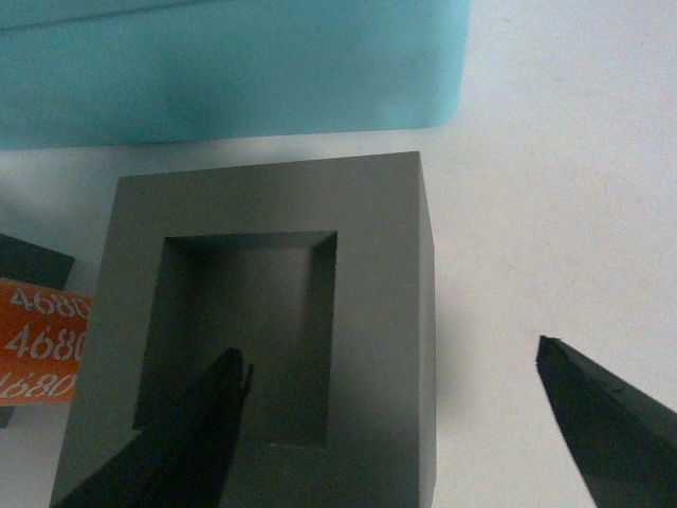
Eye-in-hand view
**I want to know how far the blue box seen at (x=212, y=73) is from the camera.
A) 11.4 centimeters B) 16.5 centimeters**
B)

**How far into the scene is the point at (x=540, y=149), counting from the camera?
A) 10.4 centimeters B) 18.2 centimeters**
B)

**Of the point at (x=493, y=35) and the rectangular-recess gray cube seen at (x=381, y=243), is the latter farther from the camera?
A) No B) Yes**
A)

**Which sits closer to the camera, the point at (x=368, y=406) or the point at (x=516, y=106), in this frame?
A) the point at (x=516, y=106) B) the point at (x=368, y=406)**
B)

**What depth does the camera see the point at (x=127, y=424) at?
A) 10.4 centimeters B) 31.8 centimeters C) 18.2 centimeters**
A)

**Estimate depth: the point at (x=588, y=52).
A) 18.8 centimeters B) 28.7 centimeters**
A)

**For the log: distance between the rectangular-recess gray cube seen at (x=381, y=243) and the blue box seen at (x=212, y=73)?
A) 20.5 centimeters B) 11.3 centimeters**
B)

